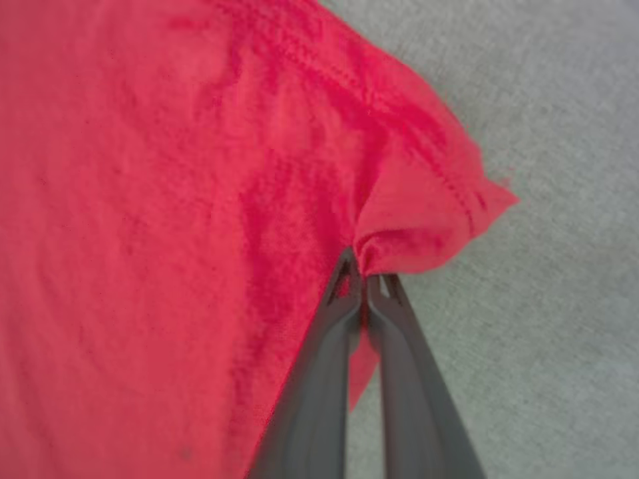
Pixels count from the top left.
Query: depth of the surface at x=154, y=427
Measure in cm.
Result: 14.2
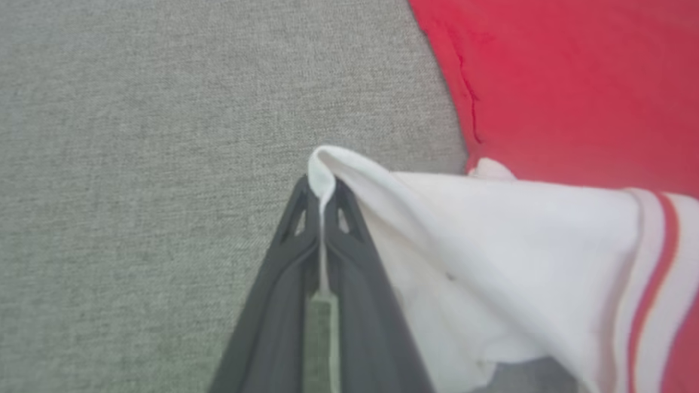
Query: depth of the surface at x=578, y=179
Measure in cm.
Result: 13.5
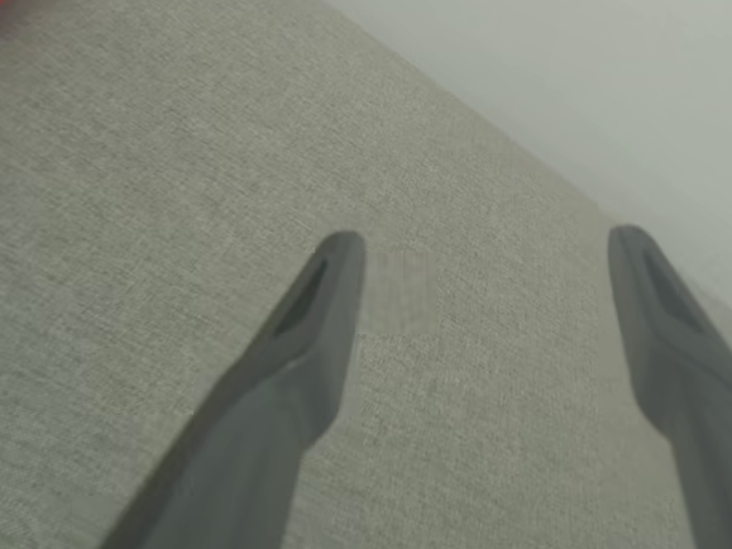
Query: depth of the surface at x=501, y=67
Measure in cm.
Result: 60.9
